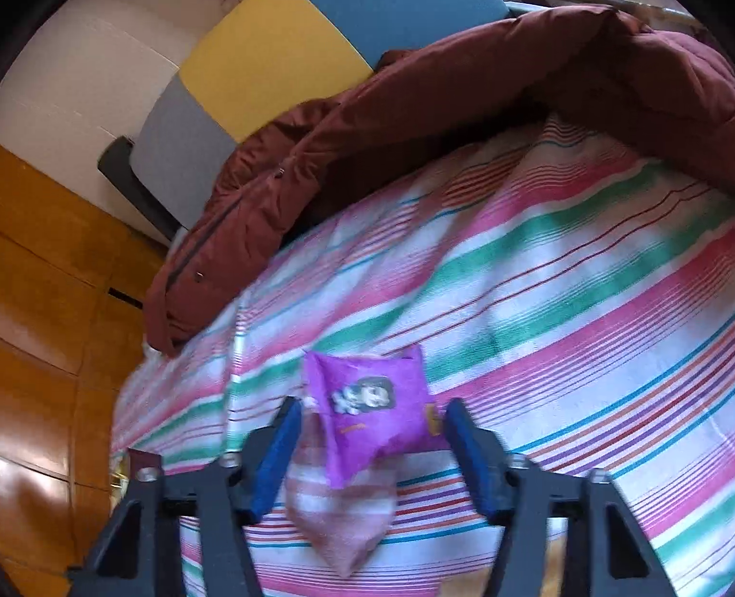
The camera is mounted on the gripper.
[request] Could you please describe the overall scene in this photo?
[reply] A dark gripper is in front of a surface covered with a multicoloured striped cloth, with a small purple packet between its fingers. A reddish-brown padded garment lies along the far side, near a panel in grey, yellow and blue. Glossy brown tiles can be seen on the left.
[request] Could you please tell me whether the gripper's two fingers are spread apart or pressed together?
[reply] The two fingers are spread apart.
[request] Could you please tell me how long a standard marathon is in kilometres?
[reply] About 42.2 kilometres
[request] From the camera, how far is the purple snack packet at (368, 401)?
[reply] 106 millimeters
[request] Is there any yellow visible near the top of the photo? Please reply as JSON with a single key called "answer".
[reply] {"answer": "yes"}
